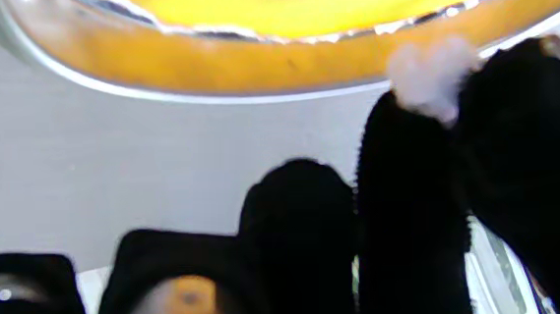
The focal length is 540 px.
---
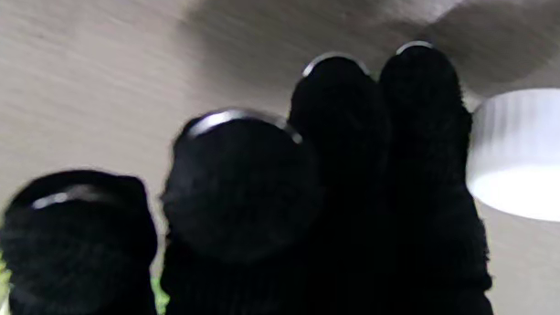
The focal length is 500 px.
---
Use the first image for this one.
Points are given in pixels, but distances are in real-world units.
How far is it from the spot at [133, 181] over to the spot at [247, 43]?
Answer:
12.7 centimetres.
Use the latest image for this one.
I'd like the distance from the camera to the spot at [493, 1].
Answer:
8.2 centimetres.
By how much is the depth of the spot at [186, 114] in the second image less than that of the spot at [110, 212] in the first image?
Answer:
17.5 centimetres.
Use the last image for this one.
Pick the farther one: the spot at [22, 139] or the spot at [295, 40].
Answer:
The spot at [22, 139].
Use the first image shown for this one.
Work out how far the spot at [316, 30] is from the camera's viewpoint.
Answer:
17.7 centimetres.
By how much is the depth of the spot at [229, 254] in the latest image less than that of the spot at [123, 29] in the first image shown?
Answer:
6.2 centimetres.
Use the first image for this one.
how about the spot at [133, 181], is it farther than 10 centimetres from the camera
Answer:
Yes.
